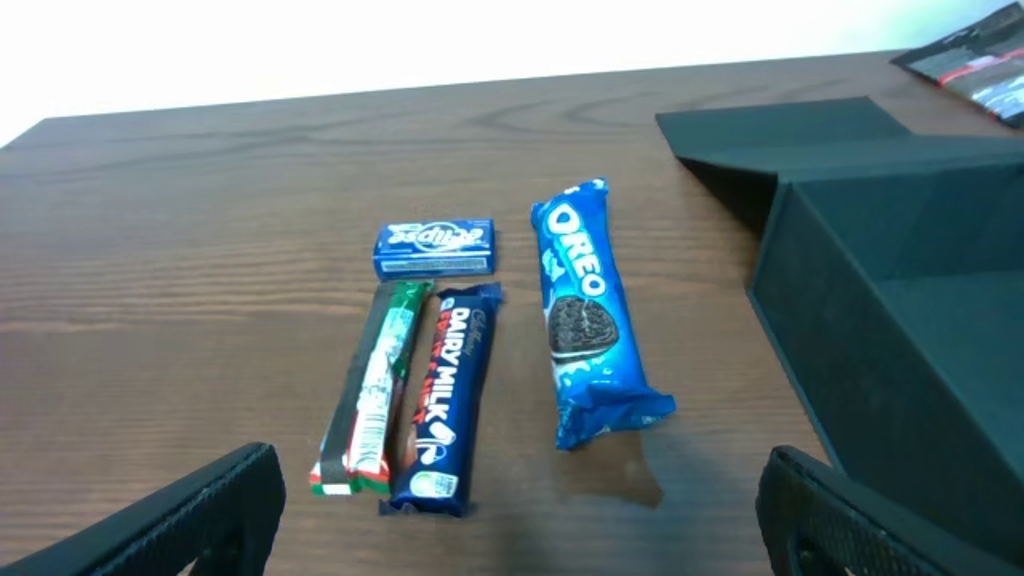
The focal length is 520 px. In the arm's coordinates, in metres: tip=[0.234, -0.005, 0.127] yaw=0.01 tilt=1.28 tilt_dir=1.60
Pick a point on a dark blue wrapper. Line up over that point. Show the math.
Dark blue wrapper: pixel (432, 487)
Going straight down, the gripper lands: below the picture
Error right in the picture ≈ -0.043 m
Error up in the picture ≈ 0.059 m
Picture right, in the arm's axes = (cos(yaw), sin(yaw)) = (cos(0.01), sin(0.01)) = (1.000, 0.010)
Picture up, in the arm's axes = (-sin(yaw), cos(yaw)) = (-0.010, 1.000)
Move = error right × picture right + error up × picture up = -0.043 × (1.000, 0.010) + 0.059 × (-0.010, 1.000) = (-0.044, 0.059) m
New position = tip + move = (0.234, -0.005) + (-0.044, 0.059) = (0.190, 0.054) m
Distance to move = √((-0.044)² + 0.059²) = 0.074 m
Lined up before moving (within 0.02 m)? 0.074 ≥ 0.02, so no
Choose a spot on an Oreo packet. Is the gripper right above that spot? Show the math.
Oreo packet: pixel (610, 402)
Going straight down, the gripper lands: below the picture
Error right in the picture ≈ 0.035 m
Error up in the picture ≈ 0.088 m
Picture right, in the arm's axes = (cos(yaw), sin(yaw)) = (cos(0.01), sin(0.01)) = (1.000, 0.010)
Picture up, in the arm's axes = (-sin(yaw), cos(yaw)) = (-0.010, 1.000)
Move = error right × picture right + error up × picture up = 0.035 × (1.000, 0.010) + 0.088 × (-0.010, 1.000) = (0.034, 0.088) m
New position = tip + move = (0.234, -0.005) + (0.034, 0.088) = (0.268, 0.083) m
Distance to move = √(0.034² + 0.088²) = 0.094 m
Lined up (within 0.02 m)? 0.094 ≥ 0.02, so no
